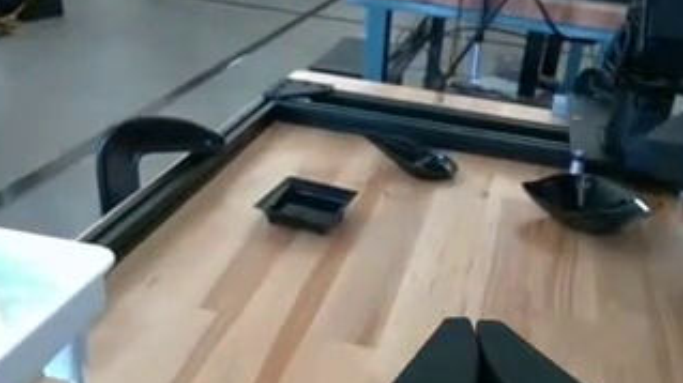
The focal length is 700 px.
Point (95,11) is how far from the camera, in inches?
191.3 in
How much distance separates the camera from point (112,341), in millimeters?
405 mm
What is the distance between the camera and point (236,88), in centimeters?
361.0 cm
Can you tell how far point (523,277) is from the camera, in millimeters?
491 mm
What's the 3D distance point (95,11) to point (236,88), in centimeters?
178.8 cm
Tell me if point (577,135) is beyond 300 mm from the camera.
yes
